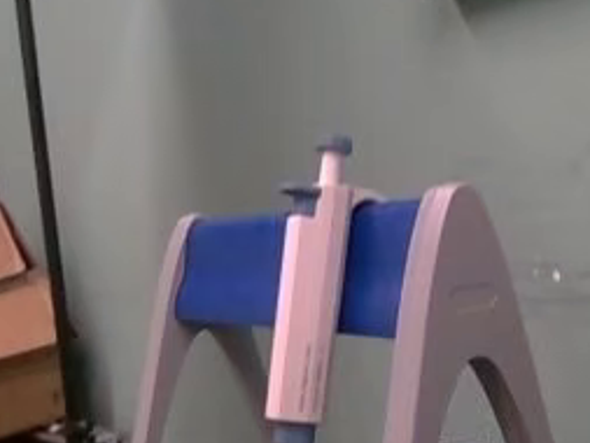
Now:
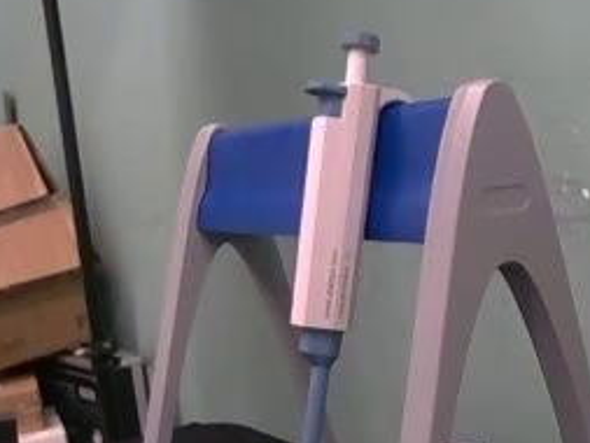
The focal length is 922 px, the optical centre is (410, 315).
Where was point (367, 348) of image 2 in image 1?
[341, 431]
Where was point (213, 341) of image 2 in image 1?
[189, 418]
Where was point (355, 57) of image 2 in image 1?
[329, 158]
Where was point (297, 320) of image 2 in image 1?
[272, 413]
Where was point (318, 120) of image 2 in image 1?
[293, 218]
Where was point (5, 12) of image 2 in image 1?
out of view
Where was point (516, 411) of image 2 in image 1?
out of view
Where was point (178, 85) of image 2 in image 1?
[157, 165]
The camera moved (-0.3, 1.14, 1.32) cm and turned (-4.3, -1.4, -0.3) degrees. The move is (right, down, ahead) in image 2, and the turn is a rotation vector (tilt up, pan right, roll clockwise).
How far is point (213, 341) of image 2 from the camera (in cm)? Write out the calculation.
Same point in image 1: (189, 418)
Lens distortion: small
With the camera's turn undone = (189, 418) rotated by (4.3, 1.4, 0.3) degrees = (213, 347)
Disparity in y = 347 − 341 = 6 px, too small to triangulate
Estimated depth ≈ 163.2 cm
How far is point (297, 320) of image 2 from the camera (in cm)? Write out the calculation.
Same point in image 1: (272, 413)
Lens distortion: small
With the camera's turn undone = (272, 413) rotated by (4.3, 1.4, 0.3) degrees = (295, 343)
Disparity in y = 343 − 320 = 23 px
Pixels from centre = 343 − 315 = 28 px
Depth = (focal length × move down − pixels from centre × move ahead) / disparity = (922 × 1.14 − 28 × 1.32) / 23 = (1051.08 − 36.96) / 23 = 1014.12 / 23 = 44.1 cm
